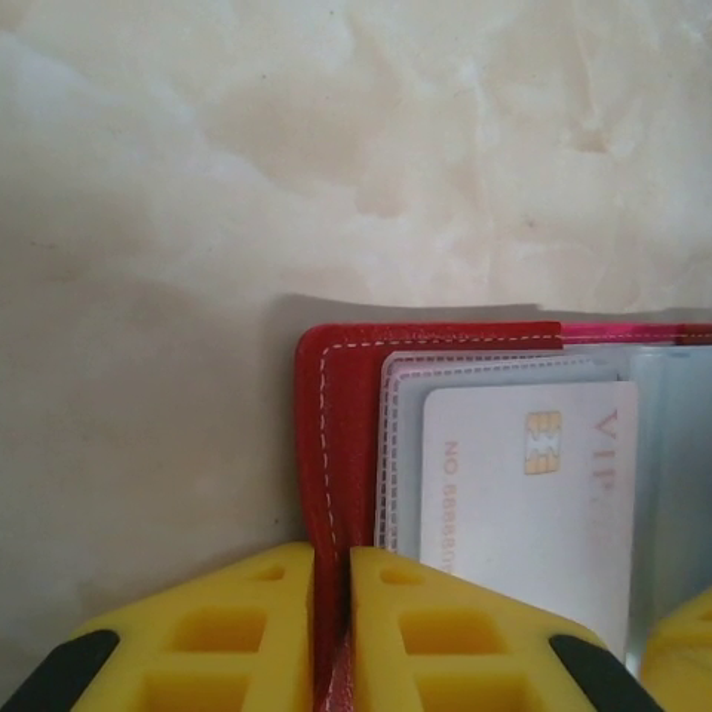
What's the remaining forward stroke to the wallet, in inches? 0.4 in
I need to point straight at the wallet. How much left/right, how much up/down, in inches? Right 0.0 in and up 1.3 in
